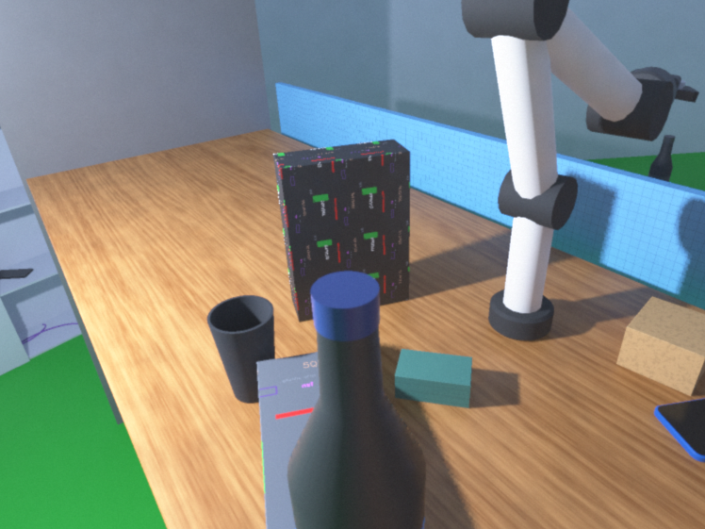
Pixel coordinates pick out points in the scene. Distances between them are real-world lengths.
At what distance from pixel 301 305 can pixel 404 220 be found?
184 mm

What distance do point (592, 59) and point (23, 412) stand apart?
2.10m

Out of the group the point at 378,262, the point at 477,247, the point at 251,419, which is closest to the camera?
the point at 251,419

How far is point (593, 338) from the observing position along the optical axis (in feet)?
2.11

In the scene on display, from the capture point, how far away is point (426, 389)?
552 mm

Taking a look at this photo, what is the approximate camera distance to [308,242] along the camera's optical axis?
0.65 metres

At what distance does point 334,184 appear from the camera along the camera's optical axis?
2.034 ft

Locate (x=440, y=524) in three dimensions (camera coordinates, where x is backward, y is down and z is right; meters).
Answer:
(-0.437, 0.228, 0.077)

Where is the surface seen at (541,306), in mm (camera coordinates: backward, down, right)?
(-650, 56, 247)

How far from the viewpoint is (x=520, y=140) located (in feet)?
1.66

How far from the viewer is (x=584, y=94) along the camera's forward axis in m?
0.50

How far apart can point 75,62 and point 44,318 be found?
1462mm

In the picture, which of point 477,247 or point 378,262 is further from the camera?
point 477,247

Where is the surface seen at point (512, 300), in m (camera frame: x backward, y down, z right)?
(-0.641, 0.046, 0.206)

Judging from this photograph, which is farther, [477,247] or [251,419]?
[477,247]

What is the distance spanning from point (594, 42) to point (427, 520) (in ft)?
1.51

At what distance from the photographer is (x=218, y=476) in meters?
0.49

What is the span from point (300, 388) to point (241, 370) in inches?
3.29

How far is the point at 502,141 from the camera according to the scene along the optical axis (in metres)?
0.95

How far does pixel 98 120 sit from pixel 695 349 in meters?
1.42

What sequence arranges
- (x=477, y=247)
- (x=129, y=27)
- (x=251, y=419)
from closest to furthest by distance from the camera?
1. (x=251, y=419)
2. (x=477, y=247)
3. (x=129, y=27)

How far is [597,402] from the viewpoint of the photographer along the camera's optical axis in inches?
21.64
